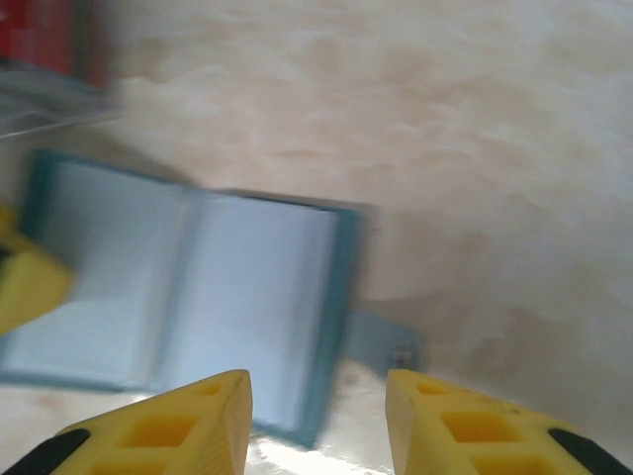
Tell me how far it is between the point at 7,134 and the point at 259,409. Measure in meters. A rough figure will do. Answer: approx. 0.22 m
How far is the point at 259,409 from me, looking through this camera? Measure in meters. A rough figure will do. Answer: approx. 0.17 m
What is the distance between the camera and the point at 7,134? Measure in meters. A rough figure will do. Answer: approx. 0.23 m
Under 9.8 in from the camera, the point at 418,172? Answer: yes
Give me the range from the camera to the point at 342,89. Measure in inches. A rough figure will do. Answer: approx. 8 in
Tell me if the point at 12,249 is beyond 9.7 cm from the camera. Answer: yes
